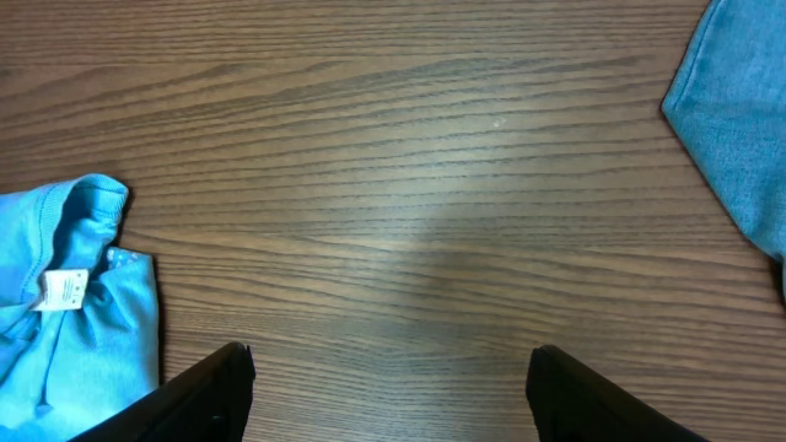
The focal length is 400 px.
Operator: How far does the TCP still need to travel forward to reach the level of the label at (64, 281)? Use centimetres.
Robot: 14.7 cm.
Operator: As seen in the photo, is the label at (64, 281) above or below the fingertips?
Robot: In the photo, the label at (64, 281) is above the fingertips.
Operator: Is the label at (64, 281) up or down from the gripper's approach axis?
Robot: In the gripper frame, pointing straight at the label at (64, 281) requires the gripper to move down.
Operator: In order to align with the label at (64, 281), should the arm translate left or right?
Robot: Left!
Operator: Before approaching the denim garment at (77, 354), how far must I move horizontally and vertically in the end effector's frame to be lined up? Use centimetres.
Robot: The gripper should go 21.0 cm left and 12.2 cm down.
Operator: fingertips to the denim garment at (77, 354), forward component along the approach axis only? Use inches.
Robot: The denim garment at (77, 354) is 5.1 in ahead.
